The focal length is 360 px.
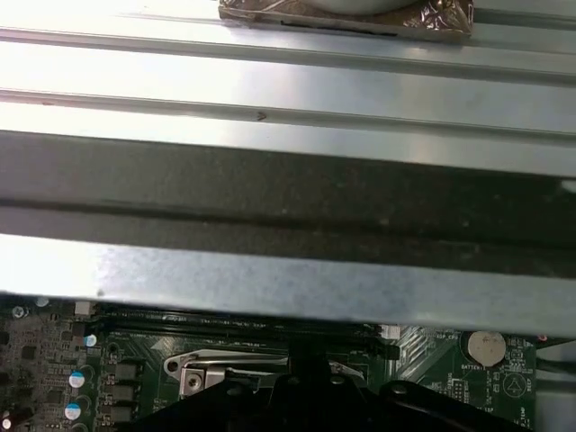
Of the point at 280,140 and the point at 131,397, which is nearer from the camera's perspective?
the point at 131,397

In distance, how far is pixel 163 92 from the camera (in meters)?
0.220

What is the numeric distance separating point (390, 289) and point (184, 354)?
16.7cm

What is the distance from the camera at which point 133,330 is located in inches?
7.22

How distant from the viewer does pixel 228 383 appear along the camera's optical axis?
0.363ft

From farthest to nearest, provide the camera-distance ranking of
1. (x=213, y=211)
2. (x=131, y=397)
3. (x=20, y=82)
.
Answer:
(x=20, y=82) → (x=131, y=397) → (x=213, y=211)

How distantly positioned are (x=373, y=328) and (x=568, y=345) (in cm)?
12.2

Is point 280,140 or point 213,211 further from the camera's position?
point 280,140

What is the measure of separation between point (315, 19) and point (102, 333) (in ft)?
0.713

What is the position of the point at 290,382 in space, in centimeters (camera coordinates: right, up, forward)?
(0.1, -5.1, 11.2)

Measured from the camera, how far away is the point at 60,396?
179mm

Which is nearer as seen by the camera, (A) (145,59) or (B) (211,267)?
(B) (211,267)

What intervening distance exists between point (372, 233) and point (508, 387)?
0.652ft

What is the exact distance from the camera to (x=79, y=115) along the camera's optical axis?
0.218 m

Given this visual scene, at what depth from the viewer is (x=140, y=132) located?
0.713ft

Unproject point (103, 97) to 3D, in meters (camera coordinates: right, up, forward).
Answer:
(-0.113, 0.076, 0.220)

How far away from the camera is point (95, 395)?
0.180 meters

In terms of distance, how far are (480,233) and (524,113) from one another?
236 mm

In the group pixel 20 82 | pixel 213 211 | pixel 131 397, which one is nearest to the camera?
pixel 213 211

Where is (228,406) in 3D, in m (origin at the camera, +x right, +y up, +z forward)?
(-0.016, -0.052, 0.100)

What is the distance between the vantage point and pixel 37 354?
7.15 inches

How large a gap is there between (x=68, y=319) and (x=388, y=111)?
8.56 inches

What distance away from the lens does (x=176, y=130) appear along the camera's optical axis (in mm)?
219
